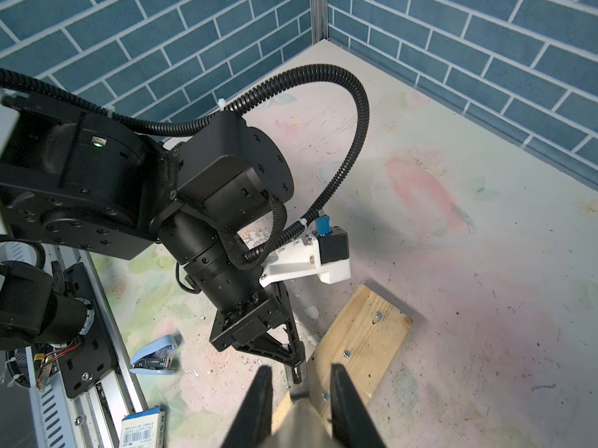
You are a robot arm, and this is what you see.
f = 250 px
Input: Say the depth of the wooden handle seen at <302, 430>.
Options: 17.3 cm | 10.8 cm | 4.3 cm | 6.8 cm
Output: 6.8 cm
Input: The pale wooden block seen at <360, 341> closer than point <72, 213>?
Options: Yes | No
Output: No
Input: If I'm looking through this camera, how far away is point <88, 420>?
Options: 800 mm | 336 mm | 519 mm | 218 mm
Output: 336 mm
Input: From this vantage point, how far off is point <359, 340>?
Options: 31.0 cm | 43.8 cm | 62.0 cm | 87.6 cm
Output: 31.0 cm
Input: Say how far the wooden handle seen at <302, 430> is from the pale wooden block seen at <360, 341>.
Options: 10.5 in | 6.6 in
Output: 10.5 in
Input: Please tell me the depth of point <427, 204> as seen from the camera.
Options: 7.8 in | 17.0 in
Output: 17.0 in
